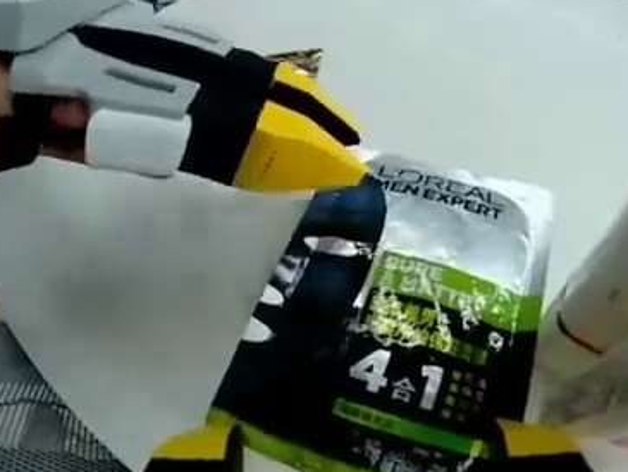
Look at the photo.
Distance of the surface at (x=76, y=166) relative to the surface at (x=382, y=9)? (Unit: inches)
13.0 inches

Distance of the surface at (x=400, y=185) relative to the surface at (x=123, y=243)? (Unit: inches)
6.1 inches

Distance of the surface at (x=219, y=305) relative to the surface at (x=503, y=271)? (Unit: inches)
5.0 inches

Let me know whether the surface at (x=124, y=412) is farther from the camera than 10 inches.
nope

What distance is the surface at (x=76, y=166) from the camera at? (Unit: inches)
9.7 inches

Compare the depth of the surface at (x=382, y=9) and the surface at (x=219, y=305); which is closer to the camera?
the surface at (x=219, y=305)

